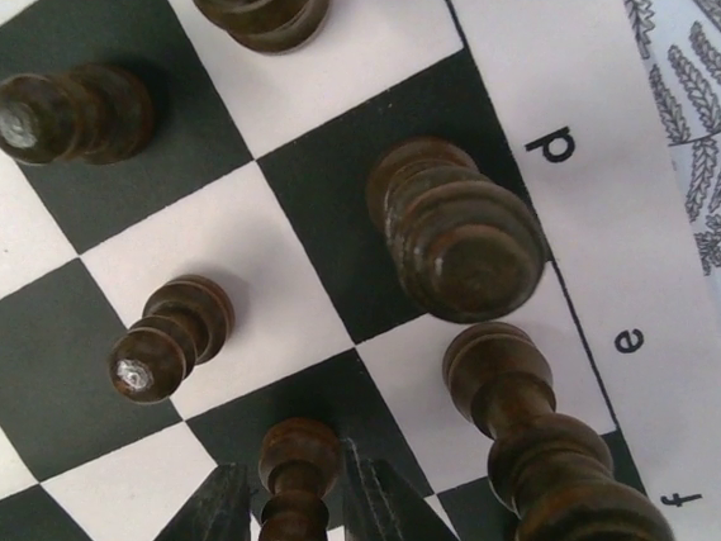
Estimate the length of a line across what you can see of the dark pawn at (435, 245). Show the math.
Actual size: about 1.2 cm
Opposite edges: (401, 281), (497, 184)
Size in pixels = sqrt((497 - 401)^2 + (281 - 184)^2) = 136 px
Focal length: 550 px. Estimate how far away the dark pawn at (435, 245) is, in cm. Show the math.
Distance = focal length * actual size / size in pixels = 550 * 1.2 / 136 = 4.9 cm
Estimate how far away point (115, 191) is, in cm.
9.4
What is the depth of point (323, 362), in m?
0.10
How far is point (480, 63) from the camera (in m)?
0.08
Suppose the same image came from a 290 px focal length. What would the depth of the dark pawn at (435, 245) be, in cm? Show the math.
Distance = focal length * actual size / size in pixels = 290 * 1.2 / 136 = 2.6 cm
